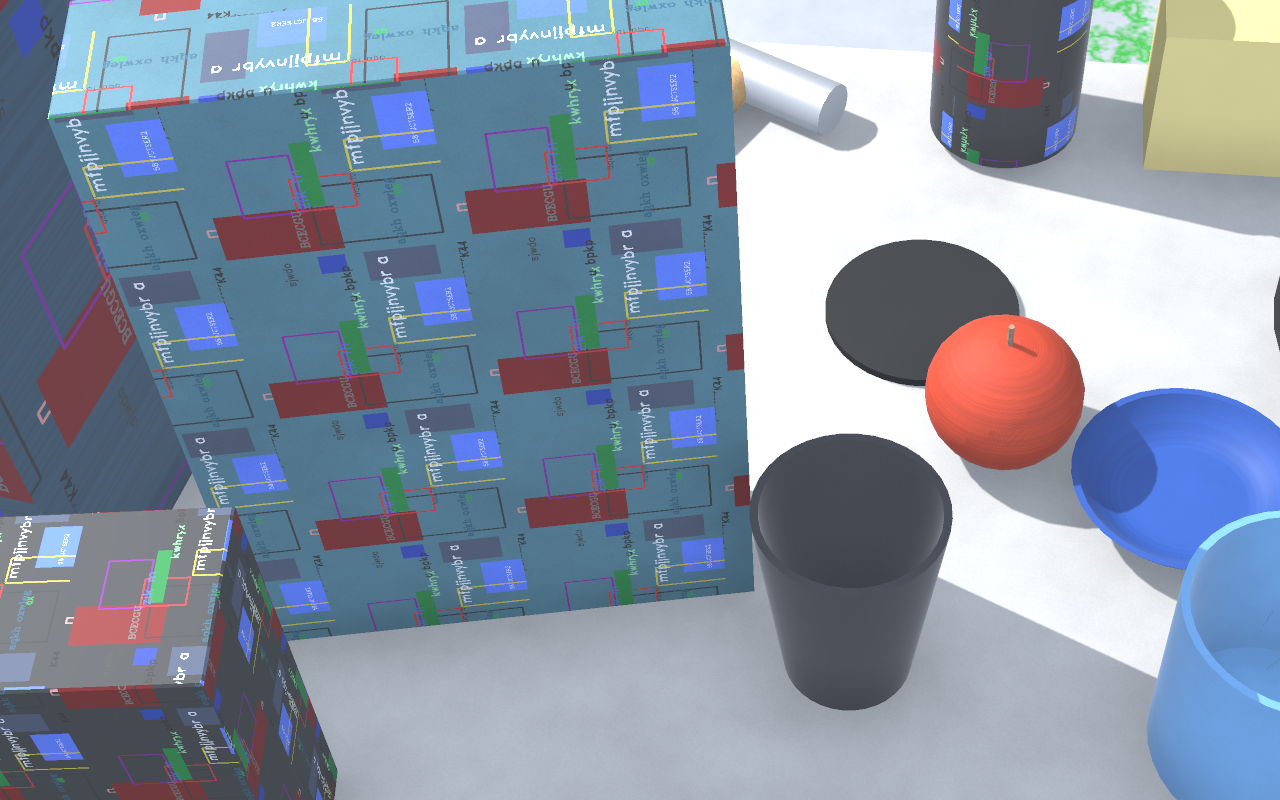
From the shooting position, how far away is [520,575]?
2.429ft

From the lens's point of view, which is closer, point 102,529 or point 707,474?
point 102,529

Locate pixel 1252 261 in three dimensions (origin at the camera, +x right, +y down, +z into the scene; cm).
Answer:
(28.0, -6.3, 86.0)

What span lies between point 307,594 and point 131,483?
9.5 centimetres

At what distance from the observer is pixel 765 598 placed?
2.492 feet

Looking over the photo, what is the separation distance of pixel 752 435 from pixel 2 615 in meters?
0.347

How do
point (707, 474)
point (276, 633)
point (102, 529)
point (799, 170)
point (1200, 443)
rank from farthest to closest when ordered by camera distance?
point (799, 170), point (1200, 443), point (707, 474), point (276, 633), point (102, 529)

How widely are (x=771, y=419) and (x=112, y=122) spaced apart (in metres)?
0.353

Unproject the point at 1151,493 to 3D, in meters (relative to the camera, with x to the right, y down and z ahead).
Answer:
(0.210, 0.038, 0.775)

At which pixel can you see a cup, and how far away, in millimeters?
[849, 541], 727 millimeters

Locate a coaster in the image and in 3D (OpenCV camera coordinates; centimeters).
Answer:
(911, 304), at (12.3, -4.3, 85.2)

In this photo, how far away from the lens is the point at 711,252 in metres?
0.613

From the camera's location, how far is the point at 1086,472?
2.535 feet

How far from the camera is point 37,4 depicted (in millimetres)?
650

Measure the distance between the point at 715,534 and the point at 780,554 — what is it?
0.032 m

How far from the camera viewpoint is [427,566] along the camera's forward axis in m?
0.731

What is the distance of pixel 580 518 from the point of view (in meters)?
0.715

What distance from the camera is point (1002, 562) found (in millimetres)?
763

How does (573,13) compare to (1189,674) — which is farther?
(1189,674)
